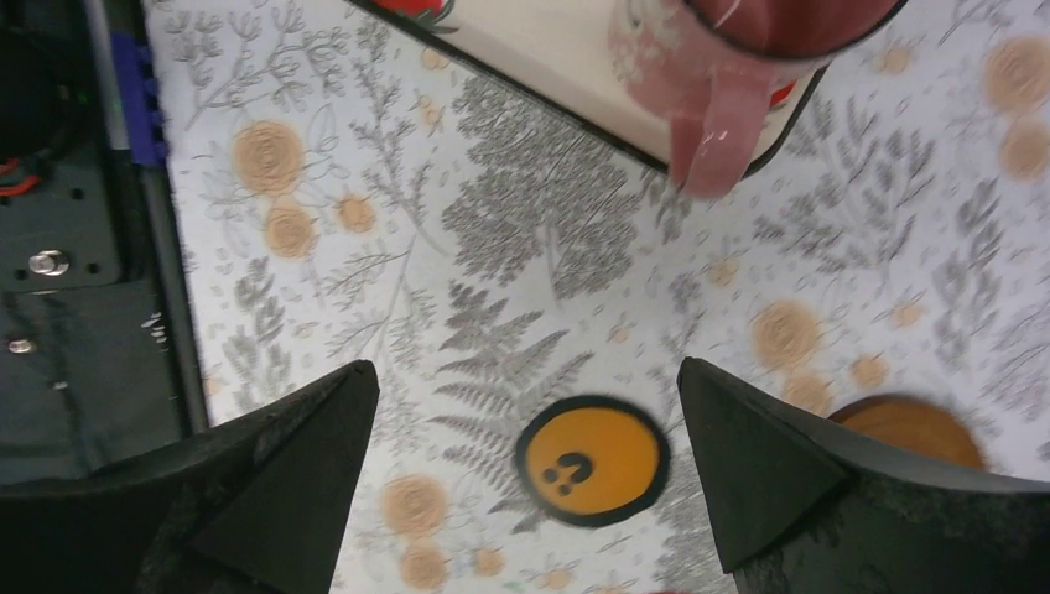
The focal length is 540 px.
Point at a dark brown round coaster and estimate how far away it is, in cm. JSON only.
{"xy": [909, 423], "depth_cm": 30.1}
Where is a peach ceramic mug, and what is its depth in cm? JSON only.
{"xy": [708, 55], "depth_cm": 17.4}
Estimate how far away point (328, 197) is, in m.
0.293
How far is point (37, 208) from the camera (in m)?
0.285
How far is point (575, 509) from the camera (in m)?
0.319
